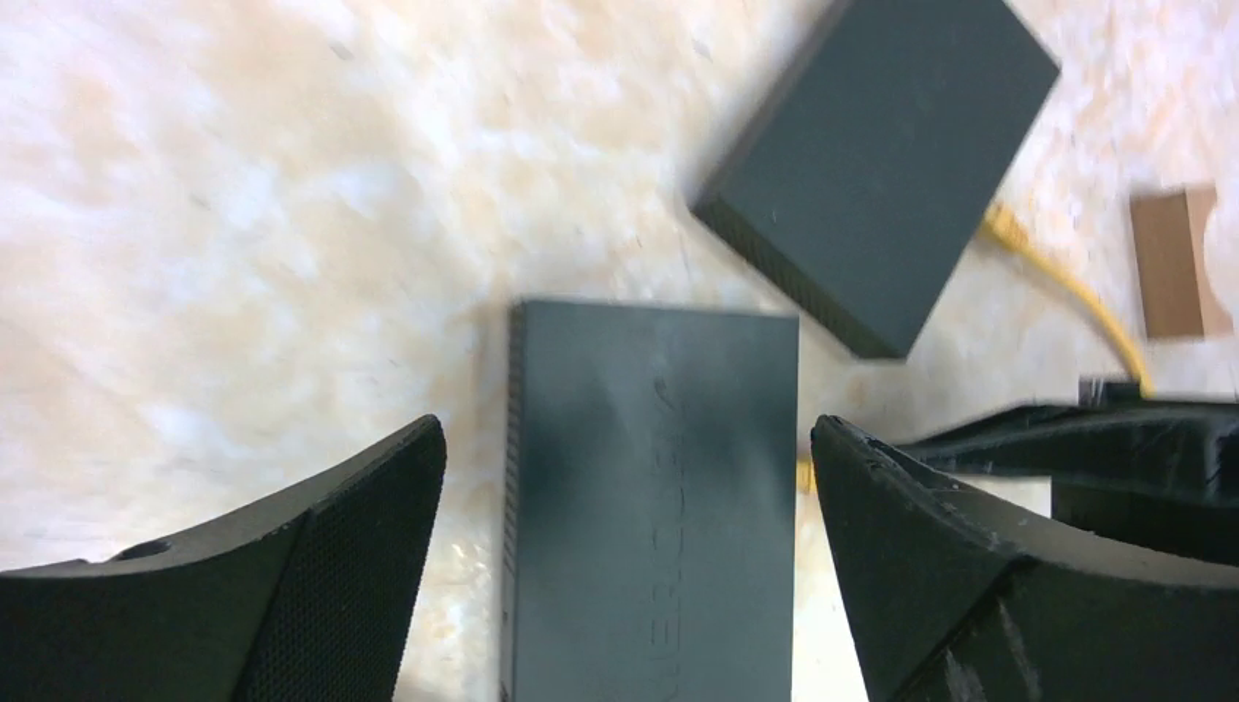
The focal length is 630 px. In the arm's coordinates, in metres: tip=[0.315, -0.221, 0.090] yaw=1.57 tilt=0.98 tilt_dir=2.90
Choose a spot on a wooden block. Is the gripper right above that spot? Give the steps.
Wooden block: at (1185, 313)
Spot straight below the gripper: (574, 424)
Offset right in the picture ≈ 0.317 m
Offset up in the picture ≈ 0.051 m
Picture right, in the arm's axes = (cos(yaw), sin(yaw)) = (cos(1.57), sin(1.57)) = (0.001, 1.000)
Picture up, in the arm's axes = (-sin(yaw), cos(yaw)) = (-1.000, 0.001)
Move = offset right * picture right + offset up * picture up = 0.317 * (0.001, 1.000) + 0.051 * (-1.000, 0.001) = (-0.051, 0.317) m
New position = tip + move = (0.315, -0.221) + (-0.051, 0.317) = (0.264, 0.096) m
Length of the move = sqrt((-0.051)^2 + 0.317^2) = 0.321 m
Lined up (within 0.02 m)? 0.321 >= 0.02, so no
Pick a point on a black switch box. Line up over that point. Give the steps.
Black switch box: at (849, 189)
Spot straight below the gripper: (574, 424)
Offset right in the picture ≈ 0.104 m
Offset up in the picture ≈ 0.086 m
Picture right, in the arm's axes = (cos(yaw), sin(yaw)) = (cos(1.57), sin(1.57)) = (0.001, 1.000)
Picture up, in the arm's axes = (-sin(yaw), cos(yaw)) = (-1.000, 0.001)
Move = offset right * picture right + offset up * picture up = 0.104 * (0.001, 1.000) + 0.086 * (-1.000, 0.001) = (-0.086, 0.104) m
New position = tip + move = (0.315, -0.221) + (-0.086, 0.104) = (0.229, -0.117) m
Length of the move = sqrt((-0.086)^2 + 0.104^2) = 0.135 m
Lined up before moving (within 0.02 m)? 0.135 >= 0.02, so no
